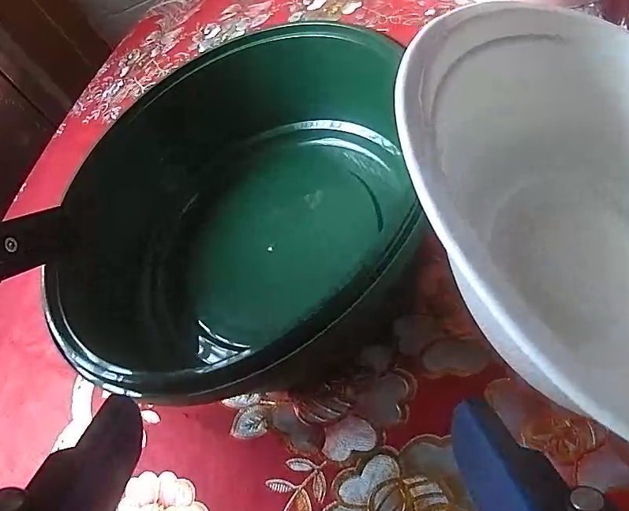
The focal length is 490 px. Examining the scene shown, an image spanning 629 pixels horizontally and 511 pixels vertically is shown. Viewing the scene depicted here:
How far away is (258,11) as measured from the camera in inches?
14.73

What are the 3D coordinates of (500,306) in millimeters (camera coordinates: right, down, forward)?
(31, 8, 76)

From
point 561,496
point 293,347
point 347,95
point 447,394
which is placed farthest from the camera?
point 347,95

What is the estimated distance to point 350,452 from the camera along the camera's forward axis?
0.16 metres

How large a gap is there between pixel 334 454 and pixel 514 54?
150 millimetres

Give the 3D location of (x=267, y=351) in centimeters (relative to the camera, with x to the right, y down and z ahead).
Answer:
(-1.2, 2.4, 12.3)

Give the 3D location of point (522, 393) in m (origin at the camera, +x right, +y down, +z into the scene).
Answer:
(0.071, 0.046, 0.149)

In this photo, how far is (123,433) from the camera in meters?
0.10

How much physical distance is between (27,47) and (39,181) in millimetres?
316

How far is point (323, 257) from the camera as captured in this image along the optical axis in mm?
211

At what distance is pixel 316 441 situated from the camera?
0.17 m

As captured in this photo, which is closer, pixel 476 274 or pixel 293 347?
pixel 476 274

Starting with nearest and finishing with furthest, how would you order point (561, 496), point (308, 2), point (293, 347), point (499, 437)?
point (561, 496) < point (499, 437) < point (293, 347) < point (308, 2)

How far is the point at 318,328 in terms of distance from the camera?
0.400ft

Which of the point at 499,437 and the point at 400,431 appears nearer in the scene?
the point at 499,437

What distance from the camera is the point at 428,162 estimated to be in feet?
0.30

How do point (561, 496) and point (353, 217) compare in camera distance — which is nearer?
point (561, 496)

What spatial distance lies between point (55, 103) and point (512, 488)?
733 millimetres

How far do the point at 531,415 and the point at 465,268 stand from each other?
9.3 cm

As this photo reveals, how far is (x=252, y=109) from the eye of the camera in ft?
0.80

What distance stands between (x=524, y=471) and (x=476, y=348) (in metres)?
0.09

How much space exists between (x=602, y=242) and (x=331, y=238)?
0.11 m

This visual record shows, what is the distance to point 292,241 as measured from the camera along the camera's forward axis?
0.729ft
